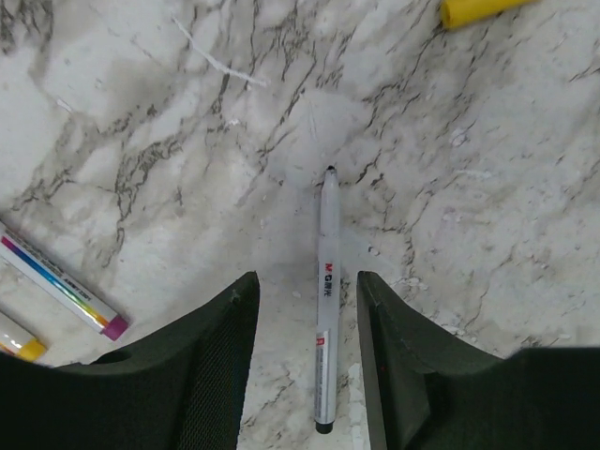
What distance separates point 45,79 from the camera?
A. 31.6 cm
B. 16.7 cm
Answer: B. 16.7 cm
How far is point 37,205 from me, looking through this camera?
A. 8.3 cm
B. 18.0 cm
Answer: B. 18.0 cm
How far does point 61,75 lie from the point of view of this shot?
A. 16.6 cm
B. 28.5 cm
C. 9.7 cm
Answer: A. 16.6 cm
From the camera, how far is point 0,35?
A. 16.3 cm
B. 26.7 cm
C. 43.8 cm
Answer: A. 16.3 cm
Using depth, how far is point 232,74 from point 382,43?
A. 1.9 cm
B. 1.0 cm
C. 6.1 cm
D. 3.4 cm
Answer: C. 6.1 cm
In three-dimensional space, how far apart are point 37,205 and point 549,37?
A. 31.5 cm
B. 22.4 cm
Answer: B. 22.4 cm
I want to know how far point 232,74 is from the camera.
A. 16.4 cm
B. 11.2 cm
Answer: A. 16.4 cm
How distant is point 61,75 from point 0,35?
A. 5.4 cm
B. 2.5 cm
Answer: B. 2.5 cm
